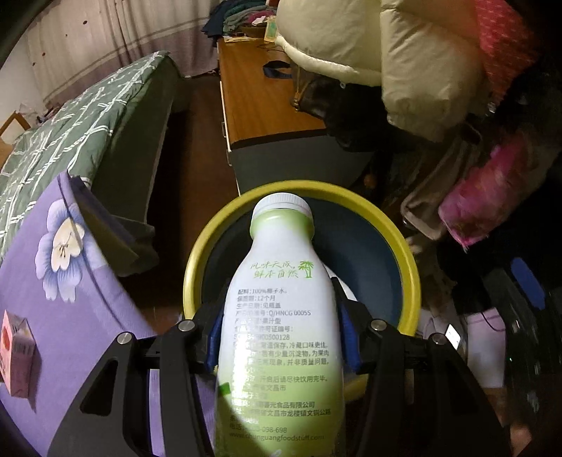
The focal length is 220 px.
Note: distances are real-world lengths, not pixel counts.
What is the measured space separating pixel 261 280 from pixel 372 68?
0.236 metres

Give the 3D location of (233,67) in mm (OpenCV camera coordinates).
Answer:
(-203, -736, 750)

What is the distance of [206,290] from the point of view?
0.201 meters

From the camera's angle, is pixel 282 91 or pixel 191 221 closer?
pixel 282 91

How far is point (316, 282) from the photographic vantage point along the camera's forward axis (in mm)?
90

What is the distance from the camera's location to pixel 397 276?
20.8 cm

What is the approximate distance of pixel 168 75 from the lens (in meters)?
1.170

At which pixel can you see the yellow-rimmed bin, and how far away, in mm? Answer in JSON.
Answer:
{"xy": [397, 246], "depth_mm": 209}

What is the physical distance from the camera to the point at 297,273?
0.092 m

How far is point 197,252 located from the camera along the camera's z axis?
201mm

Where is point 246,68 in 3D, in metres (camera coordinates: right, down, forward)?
(-0.140, -0.707, 0.733)

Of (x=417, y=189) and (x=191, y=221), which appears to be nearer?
(x=417, y=189)

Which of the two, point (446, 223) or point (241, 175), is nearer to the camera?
point (446, 223)

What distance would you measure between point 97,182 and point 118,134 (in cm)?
26.5

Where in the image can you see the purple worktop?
(91, 316)

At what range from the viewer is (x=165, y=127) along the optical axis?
1104 mm

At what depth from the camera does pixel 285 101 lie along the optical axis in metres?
0.559

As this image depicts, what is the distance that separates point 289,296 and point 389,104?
7.68 inches

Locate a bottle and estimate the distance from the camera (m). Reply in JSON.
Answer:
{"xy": [281, 316], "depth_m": 0.078}

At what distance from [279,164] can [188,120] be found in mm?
1472

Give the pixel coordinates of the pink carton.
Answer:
[16,352]
